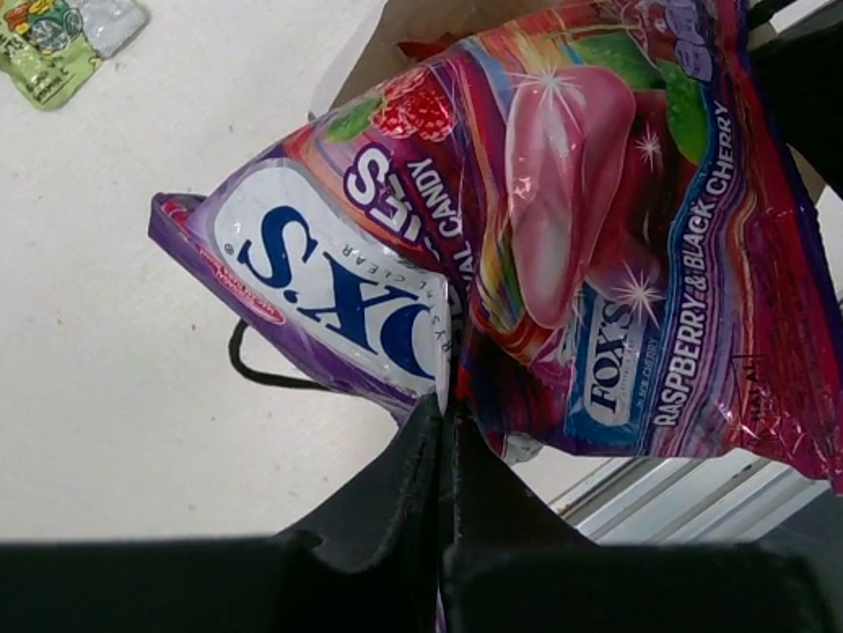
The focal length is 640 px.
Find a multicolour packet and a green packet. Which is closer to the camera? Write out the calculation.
Multicolour packet: pixel (580, 174), depth ~ 12.1 cm
Green packet: pixel (38, 4), depth ~ 34.3 cm
Comparison: 12.1 < 34.3
Answer: multicolour packet
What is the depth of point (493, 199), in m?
0.12
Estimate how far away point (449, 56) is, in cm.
12.2
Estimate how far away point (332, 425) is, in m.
0.41
